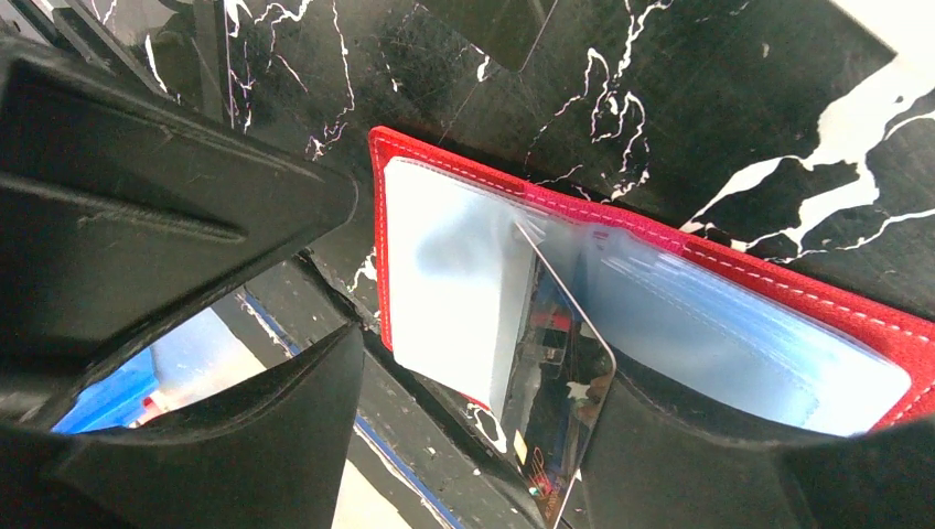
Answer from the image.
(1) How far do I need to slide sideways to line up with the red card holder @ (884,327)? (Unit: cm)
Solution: right: 9.0 centimeters
